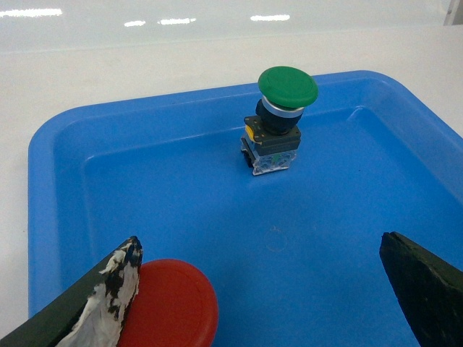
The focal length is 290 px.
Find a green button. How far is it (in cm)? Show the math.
Position in the image: (286, 86)
Endpoints: (259, 77), (317, 96)
Apparent span = √((317 − 259)² + (96 − 77)²) = 61 px
Physical span ≈ 3.7 cm
Depth = focal length × physical span / apparent span = 290 × 3.7 / 61 = 17.6 cm
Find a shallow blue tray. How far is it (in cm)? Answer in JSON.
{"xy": [285, 242], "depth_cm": 19.8}
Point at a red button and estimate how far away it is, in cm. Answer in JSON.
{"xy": [174, 310], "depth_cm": 9.4}
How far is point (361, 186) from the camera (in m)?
0.240
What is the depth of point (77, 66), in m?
0.287
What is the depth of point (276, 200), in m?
0.217
